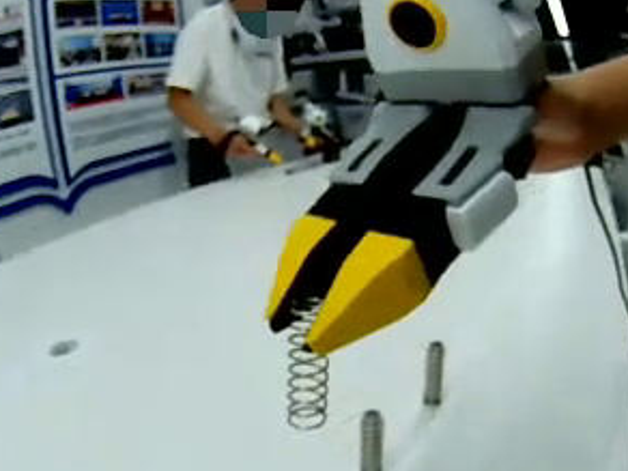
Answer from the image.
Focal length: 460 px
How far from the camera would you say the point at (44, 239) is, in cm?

205.0

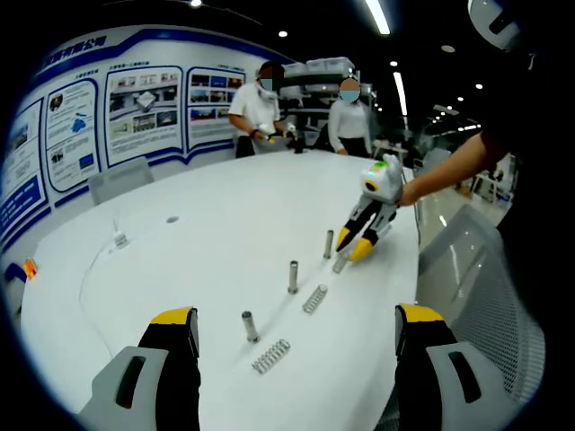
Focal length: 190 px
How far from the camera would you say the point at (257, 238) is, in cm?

41.1

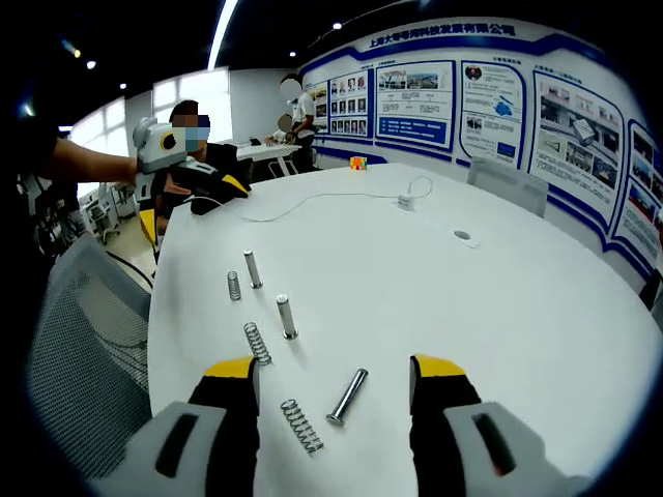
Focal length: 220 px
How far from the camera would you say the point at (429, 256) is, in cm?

35.8

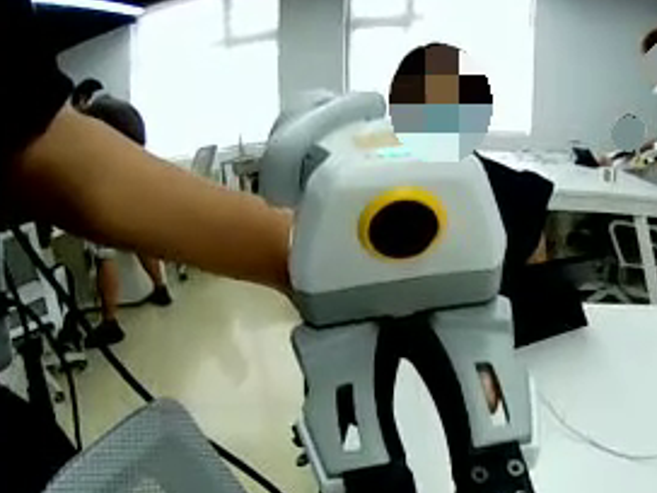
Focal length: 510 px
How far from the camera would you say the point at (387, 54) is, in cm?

456.9

